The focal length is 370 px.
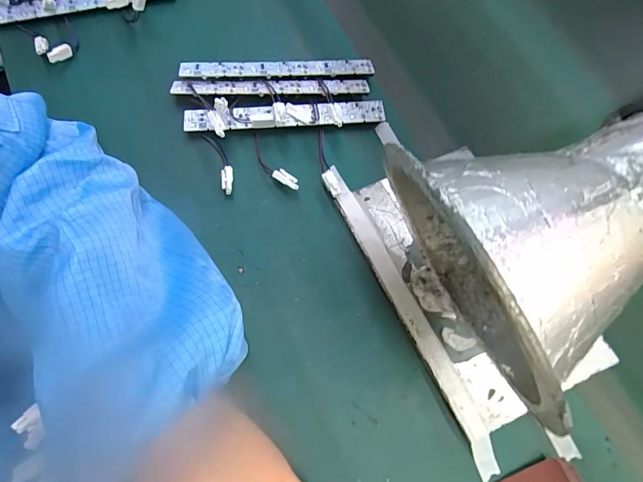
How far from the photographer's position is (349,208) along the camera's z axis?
342mm

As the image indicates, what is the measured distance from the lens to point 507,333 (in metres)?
0.27

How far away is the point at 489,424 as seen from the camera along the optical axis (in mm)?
297

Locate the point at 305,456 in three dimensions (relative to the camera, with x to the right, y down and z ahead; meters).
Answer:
(-0.013, 0.164, 0.284)

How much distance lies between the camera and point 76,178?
24.0 centimetres

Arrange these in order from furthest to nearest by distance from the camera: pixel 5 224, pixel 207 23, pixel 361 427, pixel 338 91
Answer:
pixel 207 23 > pixel 338 91 > pixel 361 427 > pixel 5 224

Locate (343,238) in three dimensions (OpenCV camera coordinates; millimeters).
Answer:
(18, -2, 337)

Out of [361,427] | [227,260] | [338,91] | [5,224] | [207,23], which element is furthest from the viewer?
[207,23]

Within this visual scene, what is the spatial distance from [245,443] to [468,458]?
17.4 centimetres

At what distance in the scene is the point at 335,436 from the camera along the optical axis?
0.952 ft

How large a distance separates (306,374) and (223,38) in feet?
1.99

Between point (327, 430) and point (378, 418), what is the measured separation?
41 mm

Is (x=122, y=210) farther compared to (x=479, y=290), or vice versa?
(x=479, y=290)

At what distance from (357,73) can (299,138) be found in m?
0.09

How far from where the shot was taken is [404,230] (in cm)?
34.2

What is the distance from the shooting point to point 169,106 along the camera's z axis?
35.7 centimetres

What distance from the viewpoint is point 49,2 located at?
332 mm

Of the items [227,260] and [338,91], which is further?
[338,91]

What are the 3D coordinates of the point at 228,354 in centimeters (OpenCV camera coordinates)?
(-5.9, 7.1, 22.9)

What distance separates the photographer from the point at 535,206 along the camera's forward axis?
6.91 inches

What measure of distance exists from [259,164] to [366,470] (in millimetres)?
269

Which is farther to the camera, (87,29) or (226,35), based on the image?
(226,35)

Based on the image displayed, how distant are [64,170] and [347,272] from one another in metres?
0.23
